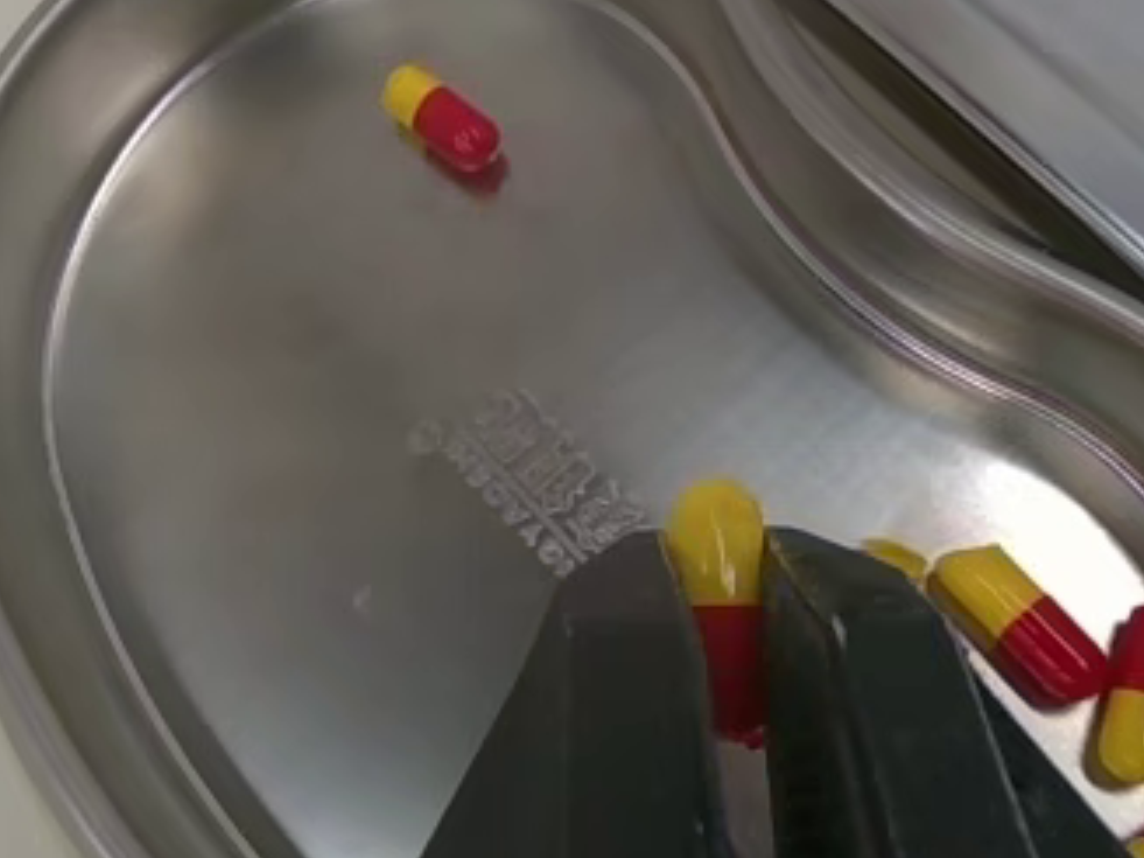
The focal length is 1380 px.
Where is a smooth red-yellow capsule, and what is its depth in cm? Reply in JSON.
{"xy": [1040, 653], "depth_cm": 14.7}
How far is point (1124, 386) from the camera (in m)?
0.146
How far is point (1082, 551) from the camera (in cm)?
15.5
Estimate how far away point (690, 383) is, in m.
0.170
